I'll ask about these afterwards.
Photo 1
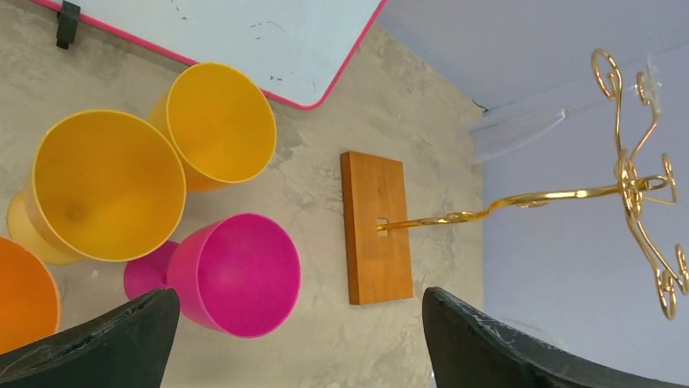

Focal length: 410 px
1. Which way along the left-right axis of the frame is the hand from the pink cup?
right
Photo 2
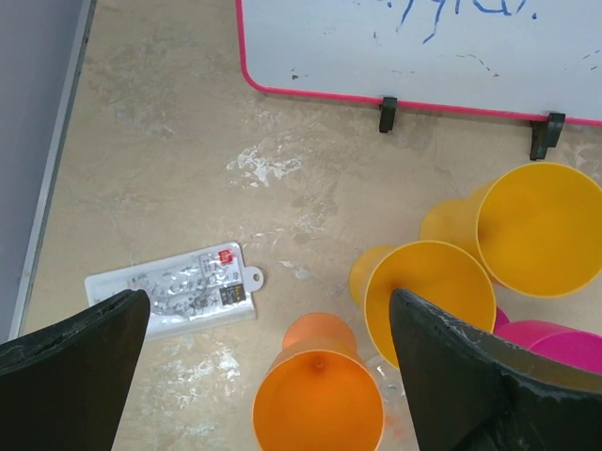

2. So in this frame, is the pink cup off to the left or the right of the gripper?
right
